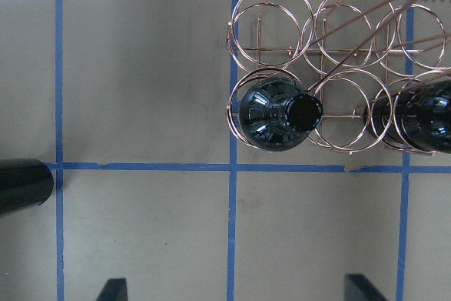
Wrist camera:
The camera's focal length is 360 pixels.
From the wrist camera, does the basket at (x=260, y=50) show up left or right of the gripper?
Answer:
right
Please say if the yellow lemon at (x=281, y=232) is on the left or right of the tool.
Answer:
No yellow lemon in this image
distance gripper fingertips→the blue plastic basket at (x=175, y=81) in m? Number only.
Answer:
No blue plastic basket in view
